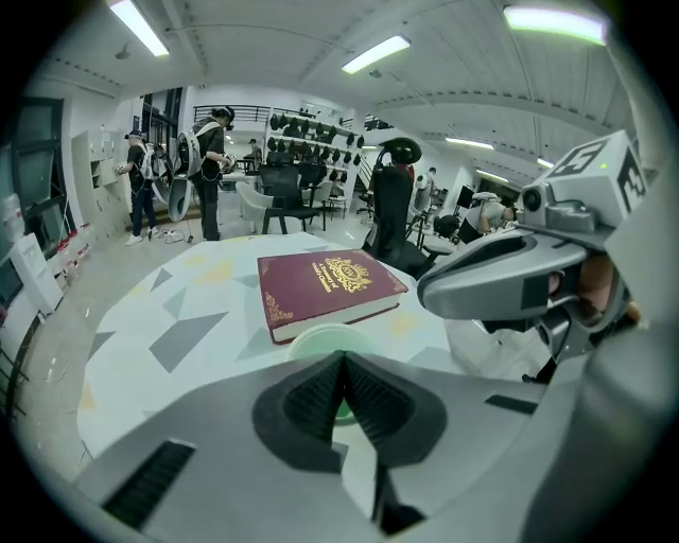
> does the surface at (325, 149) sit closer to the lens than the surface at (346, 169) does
yes
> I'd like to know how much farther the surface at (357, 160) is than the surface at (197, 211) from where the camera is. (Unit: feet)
2.9
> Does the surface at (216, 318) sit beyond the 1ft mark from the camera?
no
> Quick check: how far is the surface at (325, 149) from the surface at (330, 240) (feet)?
6.6
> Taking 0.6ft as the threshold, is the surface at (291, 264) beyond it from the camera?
yes
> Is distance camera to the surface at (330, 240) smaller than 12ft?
yes
